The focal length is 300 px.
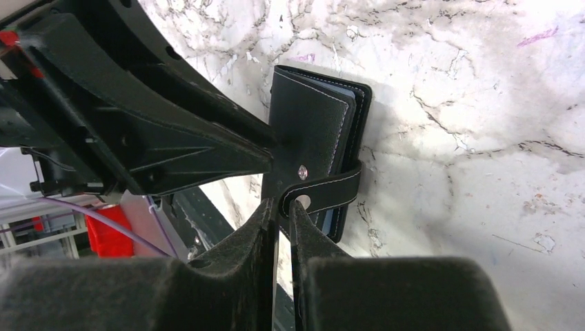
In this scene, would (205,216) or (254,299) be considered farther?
(205,216)

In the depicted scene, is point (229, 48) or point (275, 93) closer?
point (275, 93)

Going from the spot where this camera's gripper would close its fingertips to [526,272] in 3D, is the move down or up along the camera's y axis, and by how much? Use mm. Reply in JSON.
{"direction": "down", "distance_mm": 24}

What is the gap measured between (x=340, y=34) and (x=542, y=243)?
0.446ft

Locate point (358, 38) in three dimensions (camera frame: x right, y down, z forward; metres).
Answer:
(0.034, -0.068, 0.159)

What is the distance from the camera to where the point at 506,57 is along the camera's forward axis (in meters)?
0.112

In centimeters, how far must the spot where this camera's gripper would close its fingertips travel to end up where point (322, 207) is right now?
2.2

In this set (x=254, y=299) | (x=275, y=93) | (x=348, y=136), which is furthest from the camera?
(x=275, y=93)

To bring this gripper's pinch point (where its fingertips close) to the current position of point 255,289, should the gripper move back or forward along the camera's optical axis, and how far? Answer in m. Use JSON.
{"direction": "back", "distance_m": 0.075}

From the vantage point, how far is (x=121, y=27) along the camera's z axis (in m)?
0.146

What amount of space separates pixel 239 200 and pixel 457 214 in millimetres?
203

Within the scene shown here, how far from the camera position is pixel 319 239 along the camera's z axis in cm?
9.2

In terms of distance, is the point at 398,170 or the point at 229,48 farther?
the point at 229,48

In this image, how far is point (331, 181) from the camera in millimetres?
154

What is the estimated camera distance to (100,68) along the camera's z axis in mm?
128

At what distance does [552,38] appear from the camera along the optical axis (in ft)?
0.334

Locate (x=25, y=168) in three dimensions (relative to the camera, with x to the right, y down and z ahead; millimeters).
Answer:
(-323, 1, 356)

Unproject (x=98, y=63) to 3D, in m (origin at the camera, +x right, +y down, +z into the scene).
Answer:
(-0.085, -0.045, 0.128)

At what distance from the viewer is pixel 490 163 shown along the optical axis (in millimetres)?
124

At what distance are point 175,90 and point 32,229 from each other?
2619mm

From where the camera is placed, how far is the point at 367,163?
0.561 feet

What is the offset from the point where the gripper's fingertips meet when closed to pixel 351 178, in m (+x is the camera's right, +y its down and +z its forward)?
(0.036, -0.013, 0.009)

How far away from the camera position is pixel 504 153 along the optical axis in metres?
0.119

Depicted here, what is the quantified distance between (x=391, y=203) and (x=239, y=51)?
0.559 feet

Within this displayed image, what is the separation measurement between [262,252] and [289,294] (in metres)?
0.189

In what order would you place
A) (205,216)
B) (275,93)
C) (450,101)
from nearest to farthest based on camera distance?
(450,101) < (275,93) < (205,216)

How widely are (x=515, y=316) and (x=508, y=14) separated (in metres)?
0.124
